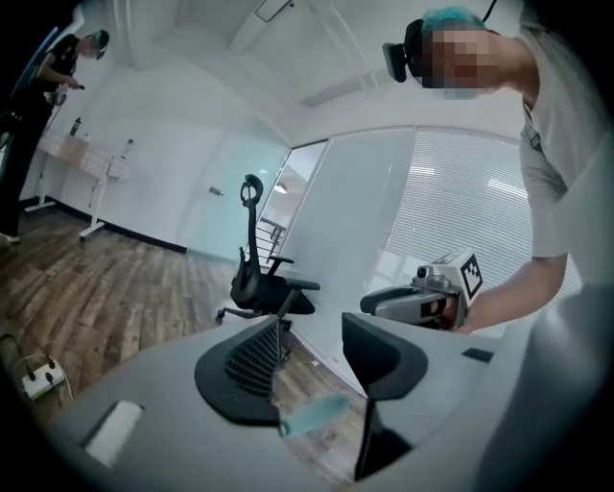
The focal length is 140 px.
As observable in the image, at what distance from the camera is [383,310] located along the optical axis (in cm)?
15.5

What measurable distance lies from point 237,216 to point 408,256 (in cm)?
230.1

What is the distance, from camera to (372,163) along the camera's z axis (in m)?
1.291

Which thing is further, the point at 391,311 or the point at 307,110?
the point at 307,110

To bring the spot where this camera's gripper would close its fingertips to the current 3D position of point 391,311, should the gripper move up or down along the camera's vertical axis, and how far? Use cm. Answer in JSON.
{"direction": "down", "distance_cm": 3.0}

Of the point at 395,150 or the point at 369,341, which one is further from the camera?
the point at 395,150

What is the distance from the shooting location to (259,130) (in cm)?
194.8

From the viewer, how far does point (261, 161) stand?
2148mm

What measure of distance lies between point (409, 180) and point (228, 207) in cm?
231.3

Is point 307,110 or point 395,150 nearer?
point 395,150

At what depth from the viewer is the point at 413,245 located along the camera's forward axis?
3.002 ft

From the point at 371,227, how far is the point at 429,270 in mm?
1029

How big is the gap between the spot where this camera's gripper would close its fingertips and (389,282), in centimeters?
104.8

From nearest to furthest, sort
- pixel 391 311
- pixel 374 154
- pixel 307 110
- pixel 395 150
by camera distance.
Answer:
1. pixel 391 311
2. pixel 395 150
3. pixel 374 154
4. pixel 307 110

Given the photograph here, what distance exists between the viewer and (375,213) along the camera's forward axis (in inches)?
45.72

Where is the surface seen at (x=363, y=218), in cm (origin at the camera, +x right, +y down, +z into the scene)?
(48.0, -22.1, 122.3)

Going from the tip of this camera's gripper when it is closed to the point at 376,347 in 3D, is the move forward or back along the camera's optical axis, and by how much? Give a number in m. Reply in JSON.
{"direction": "back", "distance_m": 0.049}

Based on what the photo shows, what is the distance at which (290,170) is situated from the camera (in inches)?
97.65

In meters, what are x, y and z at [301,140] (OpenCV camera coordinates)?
(-0.122, -1.803, 2.227)

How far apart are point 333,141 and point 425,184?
1.389 m

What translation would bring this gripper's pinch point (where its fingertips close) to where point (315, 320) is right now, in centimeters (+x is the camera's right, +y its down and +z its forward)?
(5.1, 65.2, 112.6)

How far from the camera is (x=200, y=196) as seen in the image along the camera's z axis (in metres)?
1.729

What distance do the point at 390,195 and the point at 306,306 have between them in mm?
1127

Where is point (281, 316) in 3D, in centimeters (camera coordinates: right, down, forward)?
(-17.3, 46.6, 85.8)

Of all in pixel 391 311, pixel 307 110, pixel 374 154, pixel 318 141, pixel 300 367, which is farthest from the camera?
pixel 307 110

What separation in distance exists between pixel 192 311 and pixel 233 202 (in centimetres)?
166.4

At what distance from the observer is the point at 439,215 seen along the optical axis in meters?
0.836
